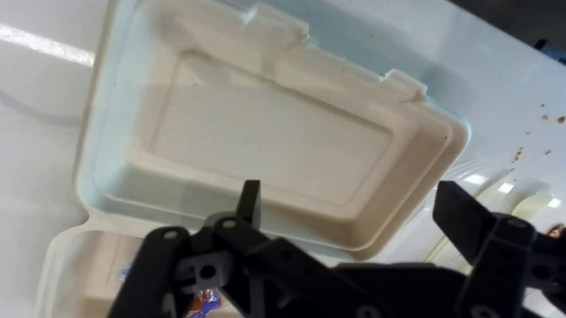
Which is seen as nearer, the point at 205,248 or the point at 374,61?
the point at 205,248

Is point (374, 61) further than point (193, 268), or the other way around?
point (374, 61)

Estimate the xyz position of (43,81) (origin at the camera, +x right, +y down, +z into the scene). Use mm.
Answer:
(-141, -46, 190)

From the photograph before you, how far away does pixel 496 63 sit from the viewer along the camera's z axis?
0.239m

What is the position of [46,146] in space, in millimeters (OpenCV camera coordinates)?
(-155, -9, 211)

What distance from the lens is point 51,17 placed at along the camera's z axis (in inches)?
6.83

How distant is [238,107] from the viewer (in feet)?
0.721

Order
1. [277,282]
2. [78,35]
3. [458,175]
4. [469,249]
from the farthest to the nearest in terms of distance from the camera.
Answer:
[458,175] > [78,35] > [469,249] > [277,282]

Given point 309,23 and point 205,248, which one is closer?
point 205,248

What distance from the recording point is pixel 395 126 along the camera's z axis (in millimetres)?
245

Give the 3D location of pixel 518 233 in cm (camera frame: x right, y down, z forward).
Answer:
(7.8, 2.5, 10.9)

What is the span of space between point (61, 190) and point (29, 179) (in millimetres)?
20

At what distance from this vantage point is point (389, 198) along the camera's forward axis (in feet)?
0.882

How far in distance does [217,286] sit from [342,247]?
0.609ft

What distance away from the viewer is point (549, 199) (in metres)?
0.328

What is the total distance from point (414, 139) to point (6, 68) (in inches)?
10.62

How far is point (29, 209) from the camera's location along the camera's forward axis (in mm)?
234

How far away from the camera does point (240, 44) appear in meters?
0.189

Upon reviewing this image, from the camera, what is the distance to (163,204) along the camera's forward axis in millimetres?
233

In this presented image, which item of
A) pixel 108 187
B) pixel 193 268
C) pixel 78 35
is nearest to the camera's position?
pixel 193 268

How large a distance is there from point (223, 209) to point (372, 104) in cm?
13.9

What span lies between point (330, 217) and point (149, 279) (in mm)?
216

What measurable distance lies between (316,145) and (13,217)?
0.747 ft
